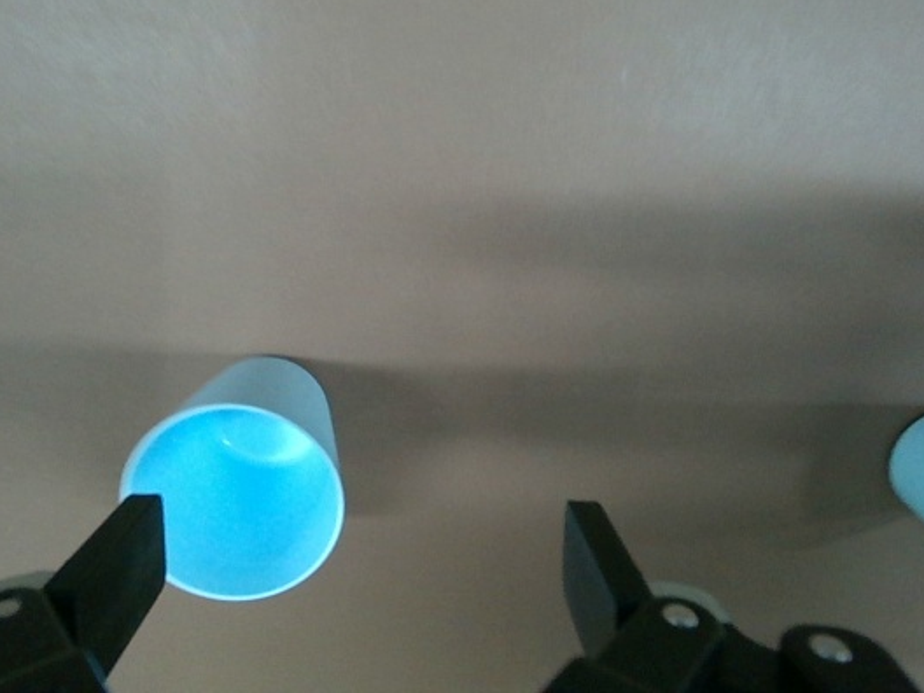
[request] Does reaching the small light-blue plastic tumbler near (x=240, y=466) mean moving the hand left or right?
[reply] Left, no doubt.
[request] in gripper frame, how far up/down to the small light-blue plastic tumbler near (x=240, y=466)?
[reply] Shift 1.4 inches down.
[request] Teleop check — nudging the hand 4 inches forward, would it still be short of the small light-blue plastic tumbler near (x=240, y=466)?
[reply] yes
